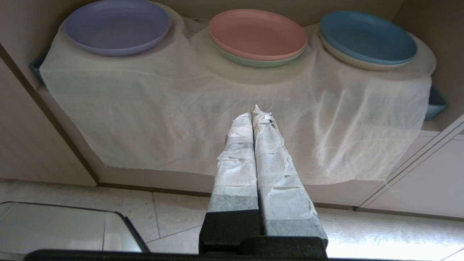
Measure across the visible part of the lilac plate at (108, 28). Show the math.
True size ≈ 19.9 cm
Opposite edges: (62, 28), (169, 28)
Apparent size = 169 − 62 = 107 px
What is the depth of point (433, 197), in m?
0.672
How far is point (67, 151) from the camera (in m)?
0.555
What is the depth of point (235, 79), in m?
0.402
